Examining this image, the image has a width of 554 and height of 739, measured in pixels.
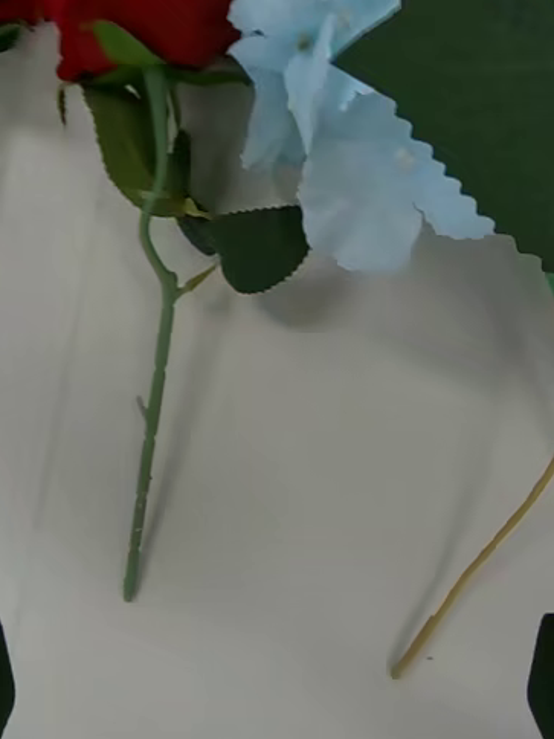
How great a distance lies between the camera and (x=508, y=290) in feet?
0.756

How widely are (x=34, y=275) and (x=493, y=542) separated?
0.248 meters

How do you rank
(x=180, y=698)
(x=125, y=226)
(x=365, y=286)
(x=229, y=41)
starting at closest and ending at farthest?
(x=229, y=41), (x=365, y=286), (x=125, y=226), (x=180, y=698)

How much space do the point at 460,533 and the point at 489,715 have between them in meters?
0.080

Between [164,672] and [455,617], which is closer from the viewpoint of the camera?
[455,617]

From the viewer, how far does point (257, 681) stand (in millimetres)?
297

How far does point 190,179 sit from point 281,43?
0.095 m

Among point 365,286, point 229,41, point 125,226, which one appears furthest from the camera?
point 125,226

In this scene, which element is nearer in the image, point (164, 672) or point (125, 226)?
point (125, 226)

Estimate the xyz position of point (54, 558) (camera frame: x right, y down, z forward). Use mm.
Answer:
(-121, 102, 327)

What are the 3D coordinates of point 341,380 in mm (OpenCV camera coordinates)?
(27, 5, 258)

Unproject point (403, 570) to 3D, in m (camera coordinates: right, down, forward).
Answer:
(0.054, 0.086, 0.263)

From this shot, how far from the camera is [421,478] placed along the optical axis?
0.254m

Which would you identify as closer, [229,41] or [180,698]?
[229,41]

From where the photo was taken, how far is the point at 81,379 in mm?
302

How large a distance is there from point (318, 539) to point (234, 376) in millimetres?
82

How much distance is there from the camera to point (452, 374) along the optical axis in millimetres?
243

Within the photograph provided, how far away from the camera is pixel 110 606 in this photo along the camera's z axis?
31.9cm

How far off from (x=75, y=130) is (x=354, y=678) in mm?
287

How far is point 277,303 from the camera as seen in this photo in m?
0.261

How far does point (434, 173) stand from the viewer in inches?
5.83

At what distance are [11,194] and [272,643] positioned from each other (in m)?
0.257

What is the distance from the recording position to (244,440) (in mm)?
277
